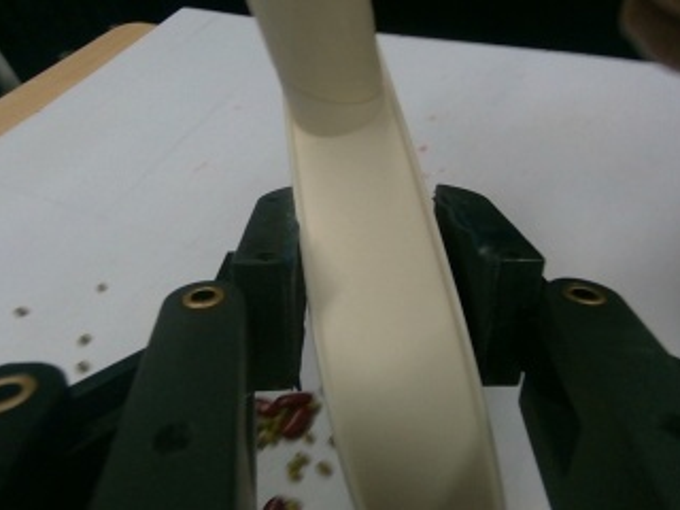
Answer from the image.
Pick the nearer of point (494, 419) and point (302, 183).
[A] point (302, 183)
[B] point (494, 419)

A

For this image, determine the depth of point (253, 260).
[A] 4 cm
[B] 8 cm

B

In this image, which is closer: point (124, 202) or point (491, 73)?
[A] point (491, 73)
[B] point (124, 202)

B

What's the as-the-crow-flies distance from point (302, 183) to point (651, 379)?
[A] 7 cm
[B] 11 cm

A

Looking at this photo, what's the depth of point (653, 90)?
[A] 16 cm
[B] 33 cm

B

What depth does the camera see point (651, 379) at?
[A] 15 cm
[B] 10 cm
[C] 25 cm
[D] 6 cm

D

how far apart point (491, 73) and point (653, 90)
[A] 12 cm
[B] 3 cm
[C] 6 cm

A

